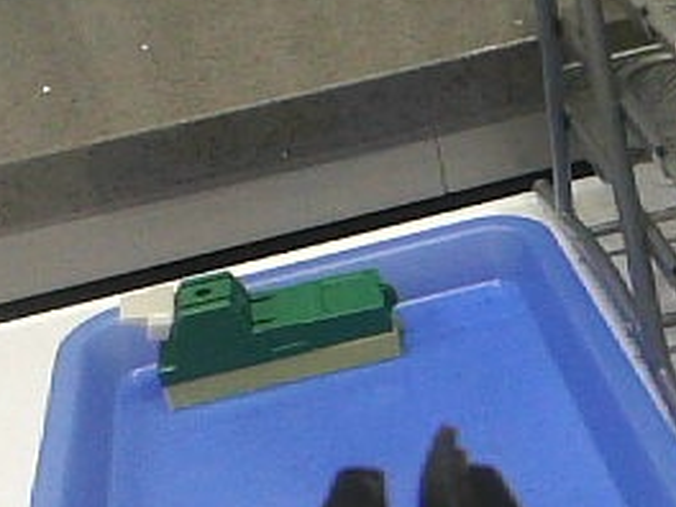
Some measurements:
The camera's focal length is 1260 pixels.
Q: Which is nearest the camera out of the surface at column 247, row 293 and the surface at column 318, row 485?
A: surface at column 318, row 485
Q: is the surface at column 469, row 498 more distant from the lens than the surface at column 462, row 400
True or false?
A: False.
Q: What distance is the surface at column 595, row 413 from the camera at? Measure in m. Roughly is fine. Just the number.
A: 0.52
